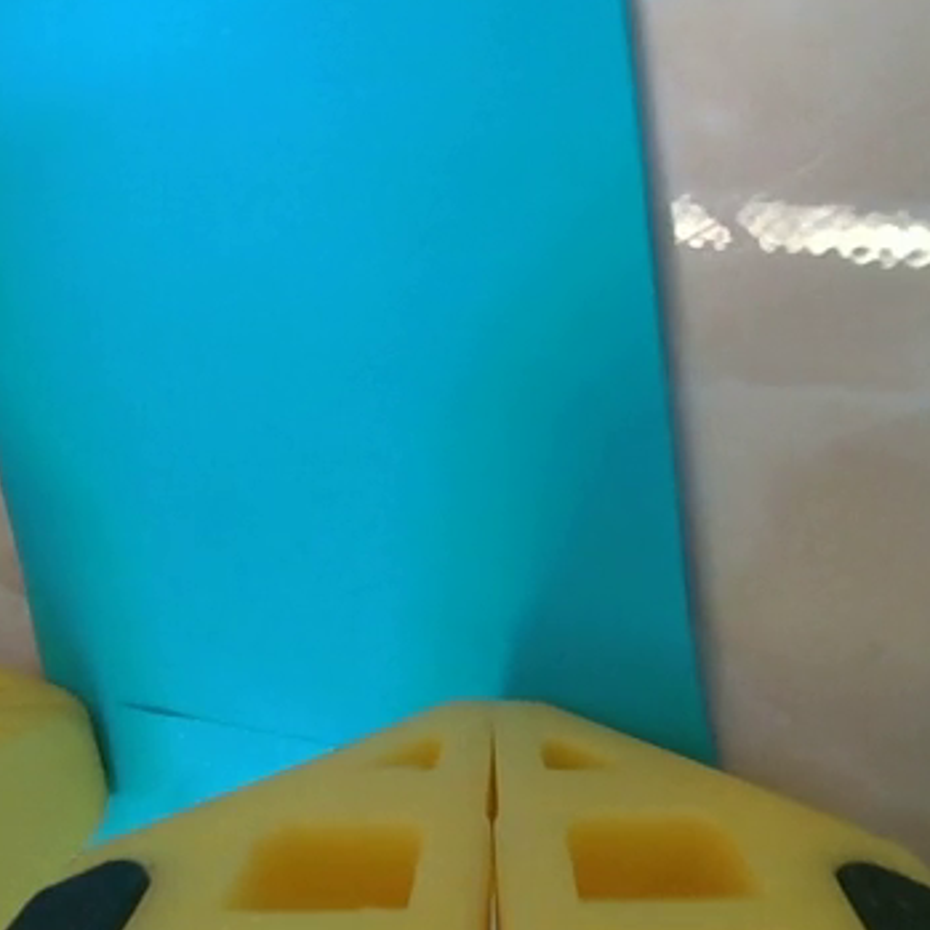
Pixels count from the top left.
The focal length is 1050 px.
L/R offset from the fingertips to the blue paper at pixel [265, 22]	2.2 cm left
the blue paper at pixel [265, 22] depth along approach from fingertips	3.2 cm
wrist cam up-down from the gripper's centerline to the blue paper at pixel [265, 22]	5.8 cm up
